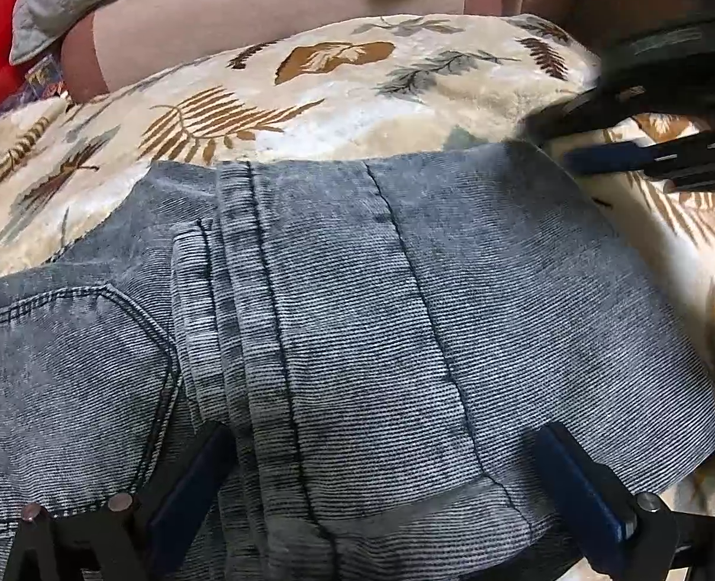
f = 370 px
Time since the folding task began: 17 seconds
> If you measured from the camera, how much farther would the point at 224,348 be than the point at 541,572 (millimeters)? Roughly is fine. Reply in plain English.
Depth difference is 42 mm.
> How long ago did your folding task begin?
17 seconds ago
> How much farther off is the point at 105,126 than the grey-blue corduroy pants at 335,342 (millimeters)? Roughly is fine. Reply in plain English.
I'd say 184 mm.
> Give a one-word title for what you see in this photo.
Laundry
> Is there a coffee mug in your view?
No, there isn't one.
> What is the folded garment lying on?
A cream leaf-patterned blanket
